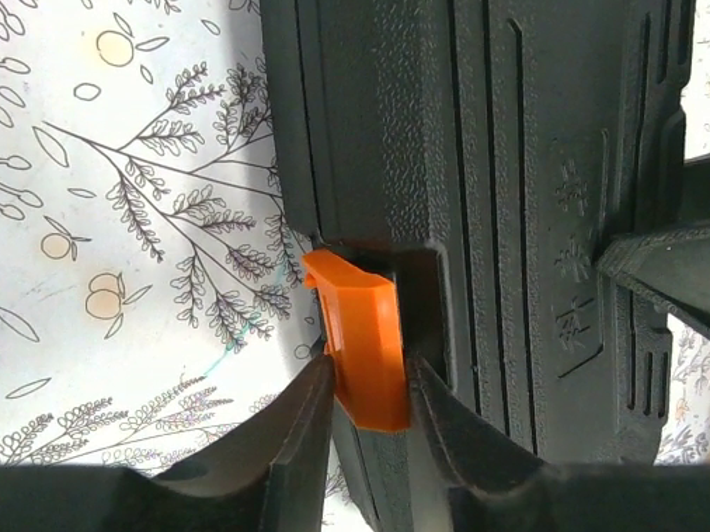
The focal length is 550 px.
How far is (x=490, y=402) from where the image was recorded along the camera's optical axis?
0.524ft

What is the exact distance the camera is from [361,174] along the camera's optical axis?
0.14m

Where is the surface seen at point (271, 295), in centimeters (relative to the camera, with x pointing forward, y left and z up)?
(18.6, 2.8, -1.0)

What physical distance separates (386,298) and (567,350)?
0.09m

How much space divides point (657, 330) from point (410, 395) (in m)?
0.14

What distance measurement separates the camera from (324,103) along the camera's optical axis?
0.14m

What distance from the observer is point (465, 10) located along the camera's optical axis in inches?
5.12

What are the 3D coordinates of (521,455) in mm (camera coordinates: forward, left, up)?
(78, -25, -28)

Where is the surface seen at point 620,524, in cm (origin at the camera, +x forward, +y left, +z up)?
(3.0, -1.6, -1.5)

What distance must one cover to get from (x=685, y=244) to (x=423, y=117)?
0.10 meters

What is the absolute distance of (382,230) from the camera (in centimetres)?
13.9

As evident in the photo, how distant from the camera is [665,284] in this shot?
17.7 cm

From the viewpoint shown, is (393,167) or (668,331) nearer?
(393,167)

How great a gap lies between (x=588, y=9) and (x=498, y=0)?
38 mm

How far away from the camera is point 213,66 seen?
0.536ft

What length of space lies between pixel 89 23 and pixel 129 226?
53 mm

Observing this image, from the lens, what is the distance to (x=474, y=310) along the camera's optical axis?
151 mm

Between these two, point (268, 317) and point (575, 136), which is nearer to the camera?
point (575, 136)

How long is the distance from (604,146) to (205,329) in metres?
0.14

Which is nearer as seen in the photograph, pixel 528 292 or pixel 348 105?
pixel 348 105

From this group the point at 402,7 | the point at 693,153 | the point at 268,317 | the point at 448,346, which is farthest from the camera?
the point at 693,153

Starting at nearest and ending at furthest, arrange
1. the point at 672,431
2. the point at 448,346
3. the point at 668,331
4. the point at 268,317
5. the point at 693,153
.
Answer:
1. the point at 448,346
2. the point at 268,317
3. the point at 668,331
4. the point at 693,153
5. the point at 672,431

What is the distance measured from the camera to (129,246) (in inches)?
6.26
